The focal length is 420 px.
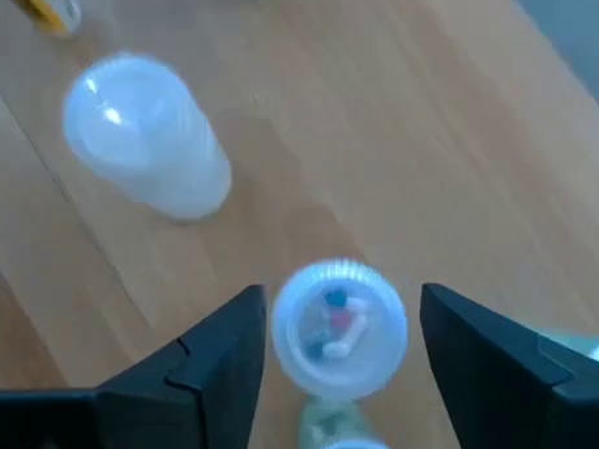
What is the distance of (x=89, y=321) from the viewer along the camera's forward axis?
0.296 metres

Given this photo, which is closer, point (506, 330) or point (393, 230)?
point (506, 330)

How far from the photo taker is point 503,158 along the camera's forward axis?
0.165 metres

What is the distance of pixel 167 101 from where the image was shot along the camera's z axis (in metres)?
0.103

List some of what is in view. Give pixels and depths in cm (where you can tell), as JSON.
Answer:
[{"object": "translucent white bottle", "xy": [152, 137], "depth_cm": 10.2}, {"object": "small clear bottle", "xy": [338, 325]}]

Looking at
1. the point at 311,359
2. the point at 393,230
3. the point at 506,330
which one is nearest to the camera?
the point at 506,330

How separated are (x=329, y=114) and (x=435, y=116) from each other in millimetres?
42

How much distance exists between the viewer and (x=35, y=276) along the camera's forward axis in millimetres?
299

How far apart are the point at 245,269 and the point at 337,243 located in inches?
1.39

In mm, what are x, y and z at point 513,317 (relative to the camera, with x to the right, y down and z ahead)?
(81, 35, 157)

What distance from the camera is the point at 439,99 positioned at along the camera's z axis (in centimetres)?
16.7

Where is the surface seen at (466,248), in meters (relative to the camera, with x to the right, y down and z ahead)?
(0.064, 0.009, 0.160)

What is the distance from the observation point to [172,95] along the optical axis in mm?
103

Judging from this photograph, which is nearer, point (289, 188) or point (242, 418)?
point (242, 418)

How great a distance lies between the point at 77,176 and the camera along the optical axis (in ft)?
0.526

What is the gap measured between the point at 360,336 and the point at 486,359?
0.032 m

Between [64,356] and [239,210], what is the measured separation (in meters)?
0.215

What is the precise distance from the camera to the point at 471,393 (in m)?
0.079
